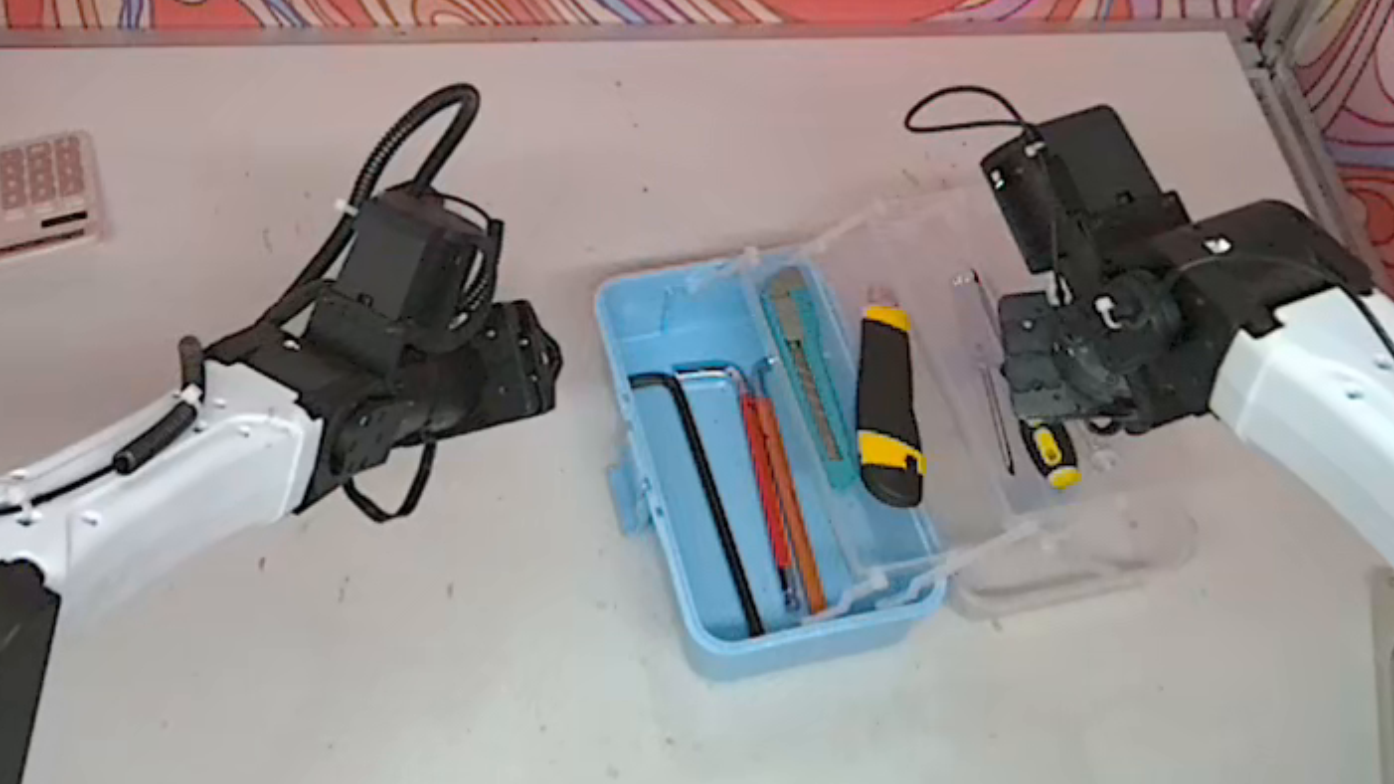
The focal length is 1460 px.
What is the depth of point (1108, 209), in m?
0.643
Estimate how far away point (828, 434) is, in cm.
90.0
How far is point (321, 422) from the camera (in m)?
0.634
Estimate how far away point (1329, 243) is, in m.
0.575
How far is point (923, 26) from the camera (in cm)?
128.4
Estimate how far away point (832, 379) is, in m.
0.926
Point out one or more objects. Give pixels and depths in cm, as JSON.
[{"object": "yellow black utility knife", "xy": [891, 468], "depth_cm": 88.1}, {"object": "orange hex key", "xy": [802, 544], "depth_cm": 93.4}]
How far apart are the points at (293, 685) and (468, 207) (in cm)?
32.3
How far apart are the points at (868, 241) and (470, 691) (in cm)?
38.5
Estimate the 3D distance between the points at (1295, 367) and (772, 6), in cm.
77.0
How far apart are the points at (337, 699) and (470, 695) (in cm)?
8.2
